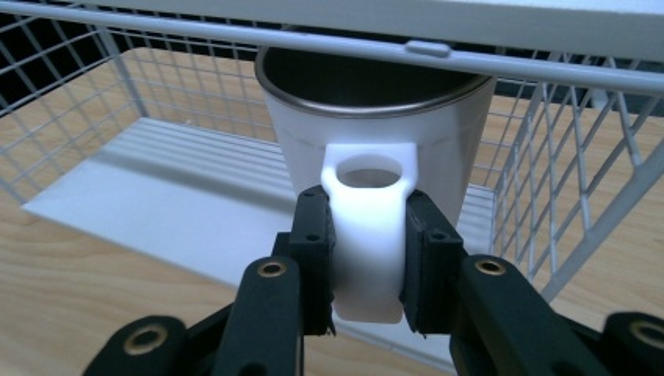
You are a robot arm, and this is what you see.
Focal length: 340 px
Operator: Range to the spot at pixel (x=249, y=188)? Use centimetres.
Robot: 30.6 centimetres
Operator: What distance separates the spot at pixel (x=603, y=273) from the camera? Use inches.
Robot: 9.7 inches
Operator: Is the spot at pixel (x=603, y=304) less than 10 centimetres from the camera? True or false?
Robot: false
